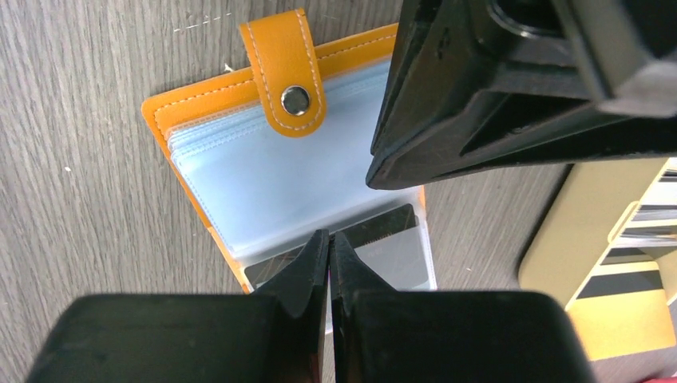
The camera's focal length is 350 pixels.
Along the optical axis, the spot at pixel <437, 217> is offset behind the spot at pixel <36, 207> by 6.0 centimeters.
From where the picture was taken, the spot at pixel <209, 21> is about 11.6 centimeters away.
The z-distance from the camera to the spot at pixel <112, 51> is 11.3 centimeters.
